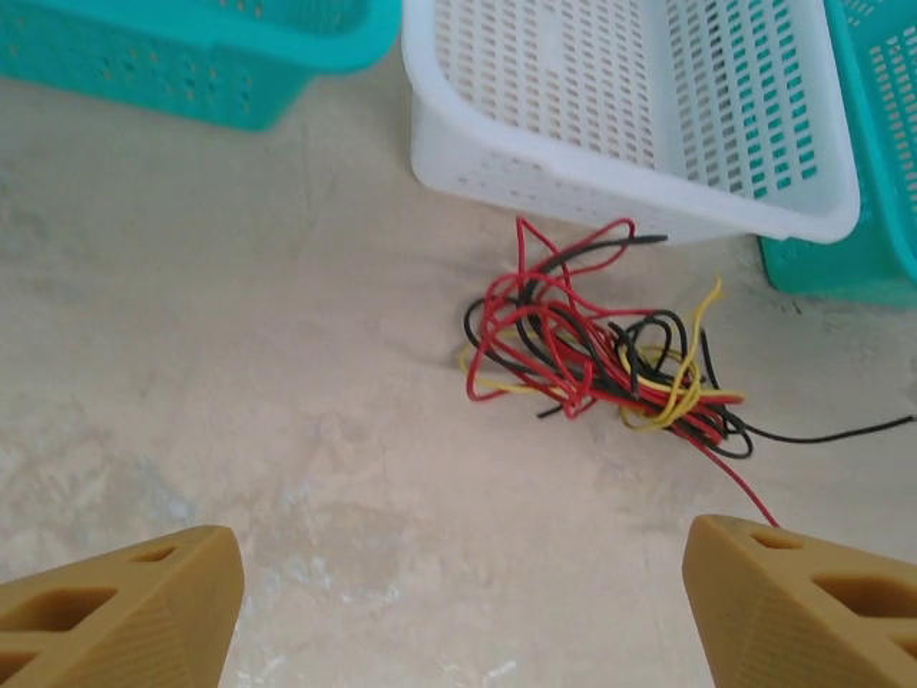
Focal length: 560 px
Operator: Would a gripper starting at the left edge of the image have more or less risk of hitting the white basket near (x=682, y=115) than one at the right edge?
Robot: less
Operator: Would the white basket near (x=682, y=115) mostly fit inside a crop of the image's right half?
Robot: yes
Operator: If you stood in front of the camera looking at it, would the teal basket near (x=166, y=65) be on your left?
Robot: no
